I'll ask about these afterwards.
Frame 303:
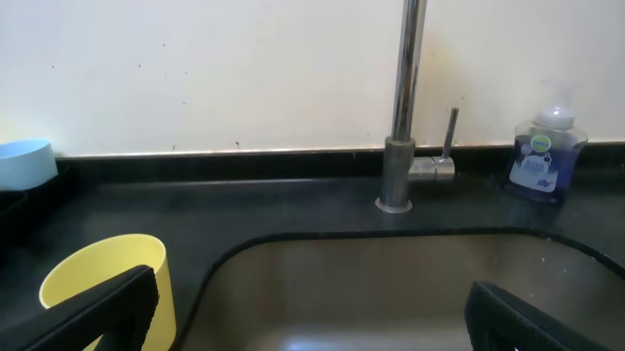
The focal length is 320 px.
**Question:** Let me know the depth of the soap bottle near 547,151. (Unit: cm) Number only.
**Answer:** 36.0

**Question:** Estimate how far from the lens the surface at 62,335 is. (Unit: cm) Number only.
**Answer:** 6.2

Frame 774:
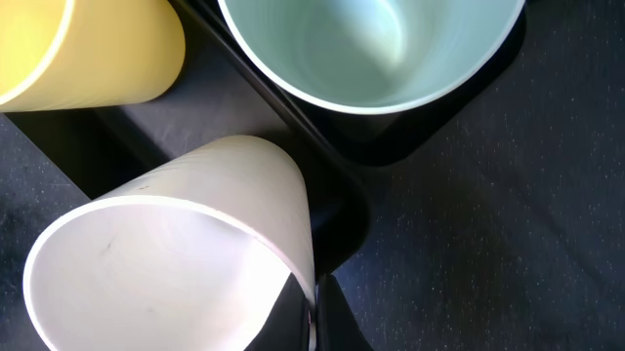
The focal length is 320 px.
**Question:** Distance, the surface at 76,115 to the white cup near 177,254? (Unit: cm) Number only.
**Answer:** 9.8

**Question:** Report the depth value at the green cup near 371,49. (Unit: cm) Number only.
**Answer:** 15.3

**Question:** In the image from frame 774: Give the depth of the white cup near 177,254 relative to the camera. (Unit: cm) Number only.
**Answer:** 12.6

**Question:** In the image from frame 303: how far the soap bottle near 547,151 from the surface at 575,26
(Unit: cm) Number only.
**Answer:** 16.0

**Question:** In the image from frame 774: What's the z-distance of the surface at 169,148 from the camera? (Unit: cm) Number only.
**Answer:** 16.7

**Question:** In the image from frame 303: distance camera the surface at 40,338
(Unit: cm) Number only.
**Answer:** 5.8

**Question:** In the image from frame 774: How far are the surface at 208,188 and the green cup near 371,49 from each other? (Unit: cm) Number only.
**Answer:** 11.3

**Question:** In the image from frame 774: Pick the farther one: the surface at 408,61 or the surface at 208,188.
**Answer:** surface at 408,61

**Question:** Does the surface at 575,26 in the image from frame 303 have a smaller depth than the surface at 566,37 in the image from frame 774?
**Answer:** no

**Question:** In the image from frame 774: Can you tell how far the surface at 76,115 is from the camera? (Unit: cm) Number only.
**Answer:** 16.0

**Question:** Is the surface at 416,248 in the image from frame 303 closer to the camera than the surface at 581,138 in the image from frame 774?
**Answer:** no

